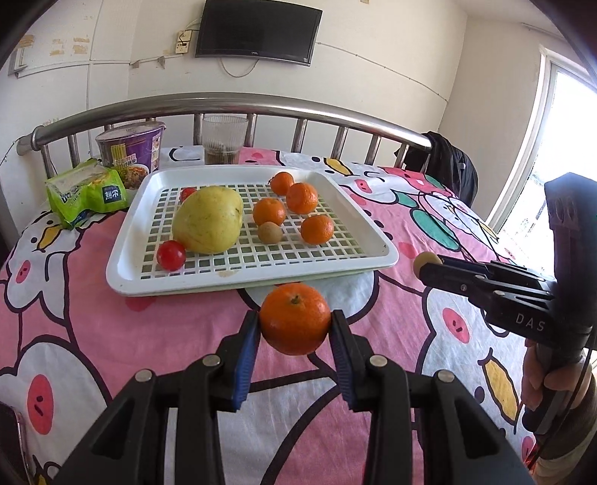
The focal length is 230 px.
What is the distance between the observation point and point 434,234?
41.4 cm

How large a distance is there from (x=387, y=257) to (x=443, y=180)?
0.730 m

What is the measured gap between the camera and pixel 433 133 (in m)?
0.750

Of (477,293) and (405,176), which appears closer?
(477,293)

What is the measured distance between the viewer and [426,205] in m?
0.528

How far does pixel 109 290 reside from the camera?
17.3 centimetres

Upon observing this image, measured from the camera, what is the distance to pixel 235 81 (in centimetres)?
124.2

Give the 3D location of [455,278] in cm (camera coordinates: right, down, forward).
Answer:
(11.1, 2.4, 13.6)

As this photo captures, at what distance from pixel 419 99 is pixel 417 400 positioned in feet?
7.471

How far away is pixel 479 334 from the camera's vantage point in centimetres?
22.9

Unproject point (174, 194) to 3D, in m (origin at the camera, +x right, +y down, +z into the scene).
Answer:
(-0.189, -0.076, 0.315)

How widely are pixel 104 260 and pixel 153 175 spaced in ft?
0.546

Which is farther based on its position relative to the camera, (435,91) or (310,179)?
(435,91)

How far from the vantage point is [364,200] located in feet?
1.481

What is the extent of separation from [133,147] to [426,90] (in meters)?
2.253

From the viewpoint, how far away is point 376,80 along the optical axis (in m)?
1.425

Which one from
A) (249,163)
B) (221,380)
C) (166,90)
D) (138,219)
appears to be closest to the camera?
(221,380)

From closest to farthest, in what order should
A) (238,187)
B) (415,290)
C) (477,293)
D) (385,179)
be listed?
(477,293) → (415,290) → (238,187) → (385,179)

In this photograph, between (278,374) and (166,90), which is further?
(166,90)

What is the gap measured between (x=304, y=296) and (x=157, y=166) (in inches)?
15.30

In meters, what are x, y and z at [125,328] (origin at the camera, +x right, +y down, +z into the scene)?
(-0.153, 0.073, 0.152)

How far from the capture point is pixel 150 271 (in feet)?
0.649

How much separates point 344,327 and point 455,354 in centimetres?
21.0
